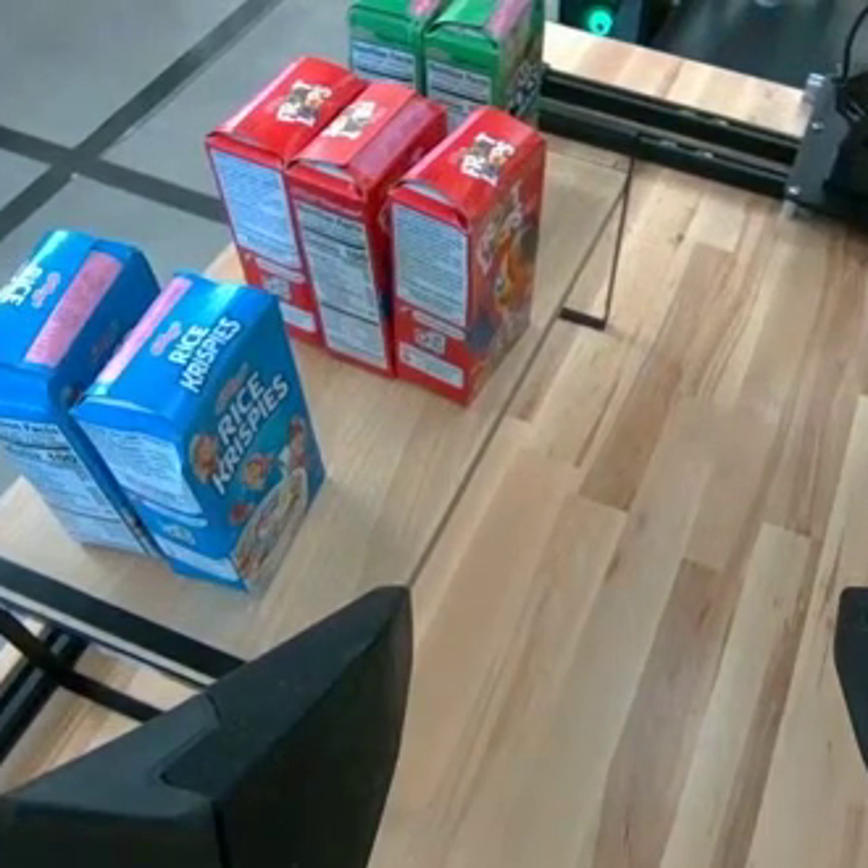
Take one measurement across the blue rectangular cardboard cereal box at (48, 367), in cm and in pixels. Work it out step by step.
Actual size ≈ 10.8 cm
Opposite edges: (46, 501), (51, 233)
Size in pixels = √((51 - 46)² + (501 - 233)²) = 268 px
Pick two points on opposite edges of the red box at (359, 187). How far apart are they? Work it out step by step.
Actual size ≈ 13.2 cm
Opposite edges: (326, 346), (381, 83)
Size in pixels = √((381 - 326)² + (346 - 83)²) = 269 px
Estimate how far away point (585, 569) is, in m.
0.566
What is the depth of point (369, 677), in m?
0.087
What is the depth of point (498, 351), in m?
0.448
